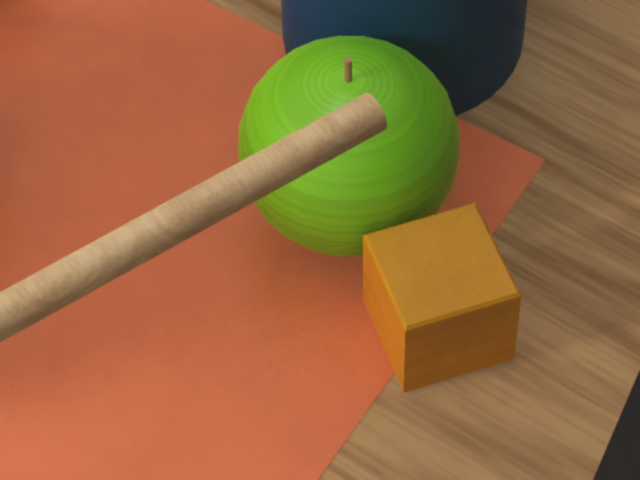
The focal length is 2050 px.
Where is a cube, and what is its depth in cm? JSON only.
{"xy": [440, 297], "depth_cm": 64.8}
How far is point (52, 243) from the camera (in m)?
0.712
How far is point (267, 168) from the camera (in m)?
0.475
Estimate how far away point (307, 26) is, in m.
0.721
